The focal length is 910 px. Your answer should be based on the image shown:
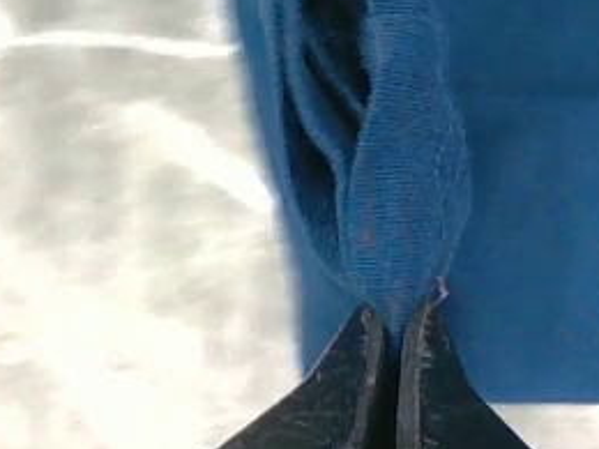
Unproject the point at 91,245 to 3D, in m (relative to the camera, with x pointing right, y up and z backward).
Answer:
(-0.057, -0.006, -0.264)

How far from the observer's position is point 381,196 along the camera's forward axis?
0.452 ft

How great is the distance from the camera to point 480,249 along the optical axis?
0.755 feet

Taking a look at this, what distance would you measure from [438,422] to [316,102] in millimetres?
61

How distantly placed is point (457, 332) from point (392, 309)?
0.101m

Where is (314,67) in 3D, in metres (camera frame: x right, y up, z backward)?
(0.003, 0.024, -0.141)

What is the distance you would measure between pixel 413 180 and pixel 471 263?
0.322 feet

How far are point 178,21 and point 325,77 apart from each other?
0.115 meters

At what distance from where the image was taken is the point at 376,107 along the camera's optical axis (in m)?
0.135

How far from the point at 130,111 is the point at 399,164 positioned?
13.3 cm

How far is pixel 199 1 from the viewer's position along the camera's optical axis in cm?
24.3

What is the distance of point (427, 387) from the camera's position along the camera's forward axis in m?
0.106

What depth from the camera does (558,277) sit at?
229mm

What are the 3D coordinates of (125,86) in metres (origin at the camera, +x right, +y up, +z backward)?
(-0.046, 0.037, -0.253)

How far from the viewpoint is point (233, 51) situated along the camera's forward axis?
24.3 centimetres

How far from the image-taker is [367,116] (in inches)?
5.35

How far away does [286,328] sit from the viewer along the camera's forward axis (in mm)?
255
